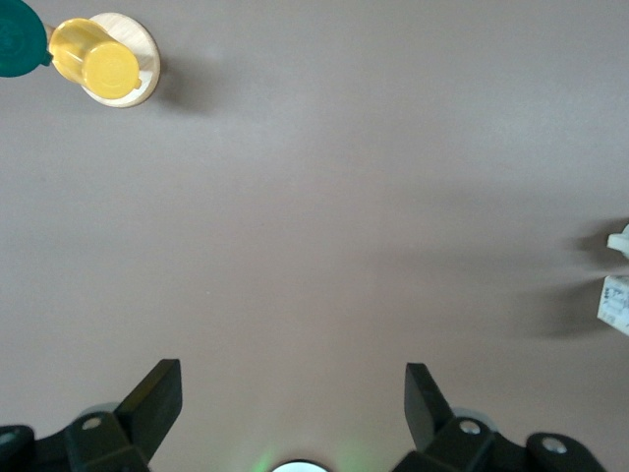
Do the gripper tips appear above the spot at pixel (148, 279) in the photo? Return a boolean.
False
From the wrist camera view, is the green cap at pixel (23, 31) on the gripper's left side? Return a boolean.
True
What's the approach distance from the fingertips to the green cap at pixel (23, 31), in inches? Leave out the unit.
7
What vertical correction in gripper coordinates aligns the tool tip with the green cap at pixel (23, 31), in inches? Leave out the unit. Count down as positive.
-9
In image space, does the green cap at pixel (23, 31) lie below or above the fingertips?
Above
